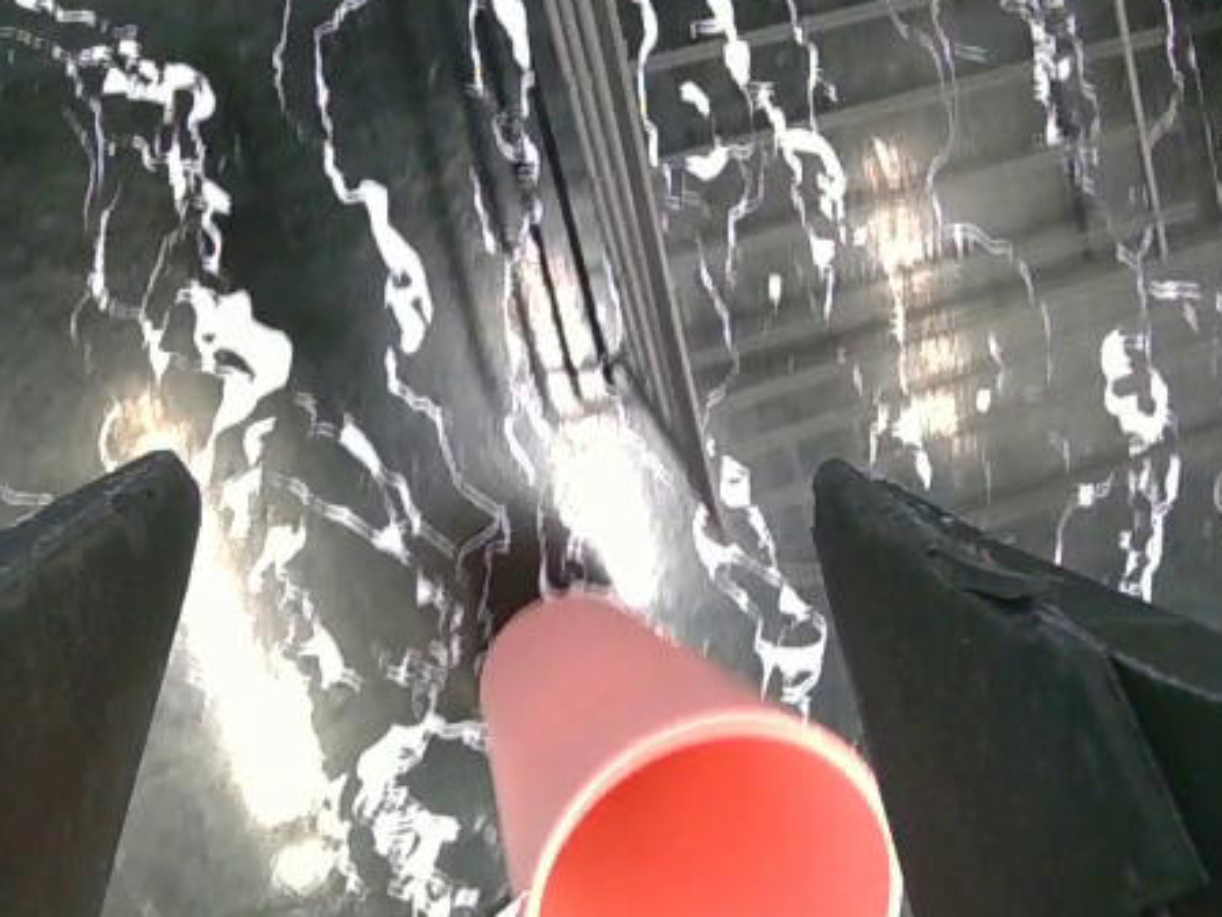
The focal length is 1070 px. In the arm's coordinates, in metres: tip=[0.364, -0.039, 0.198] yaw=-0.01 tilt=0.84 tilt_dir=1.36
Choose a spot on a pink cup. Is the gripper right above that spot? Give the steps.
Pink cup: pixel (696, 836)
Spot straight below the gripper: (387, 372)
Gap right in the picture ~ 0.083 m
Gap up in the picture ~ -0.129 m
Picture right, in the arm's axes = (cos(yaw), sin(yaw)) = (cos(-0.01), sin(-0.01)) = (1.000, -0.010)
Picture up, in the arm's axes = (-sin(yaw), cos(yaw)) = (0.010, 1.000)
Move = gap right * picture right + gap up * picture up = 0.083 * (1.000, -0.010) + (-0.129) * (0.010, 1.000) = (0.082, -0.130) m
Goal = tip + move = (0.364, -0.039) + (0.082, -0.130) = (0.446, -0.169) m
Length of the move = sqrt(0.082**2 + (-0.130)**2) = 0.154 m
Lined up (within 0.02 m)? 0.154 >= 0.02, so no
